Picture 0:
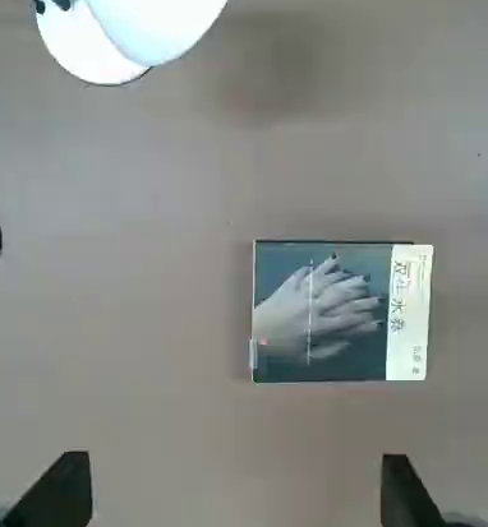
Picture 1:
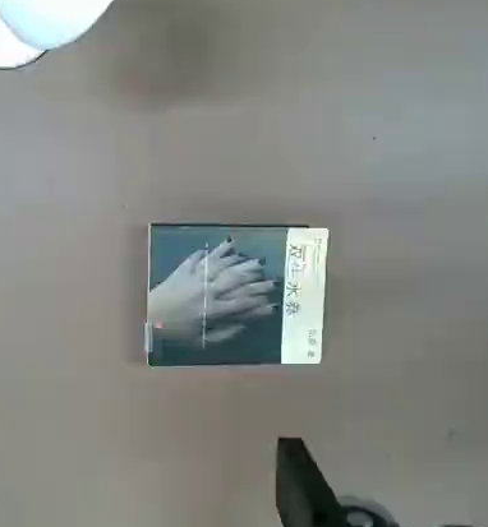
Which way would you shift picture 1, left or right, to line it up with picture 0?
right

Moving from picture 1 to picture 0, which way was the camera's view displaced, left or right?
left

